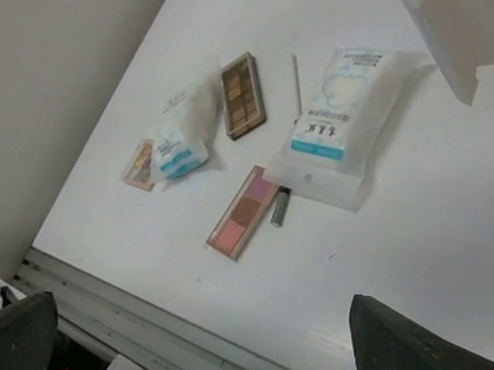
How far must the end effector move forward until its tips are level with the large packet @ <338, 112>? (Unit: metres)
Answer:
The approach depth from the fingertips to the large packet @ <338, 112> is about 0.33m.
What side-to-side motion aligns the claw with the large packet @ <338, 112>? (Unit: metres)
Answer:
Centering the tool tip on the large packet @ <338, 112> calls for a sideways translation of 0.12m to the right.
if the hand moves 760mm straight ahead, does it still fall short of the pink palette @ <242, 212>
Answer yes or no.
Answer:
No
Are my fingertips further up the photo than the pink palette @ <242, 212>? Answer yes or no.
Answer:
No.
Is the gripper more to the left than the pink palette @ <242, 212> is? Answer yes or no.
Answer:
Yes
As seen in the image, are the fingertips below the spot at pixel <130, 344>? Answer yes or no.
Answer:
No.
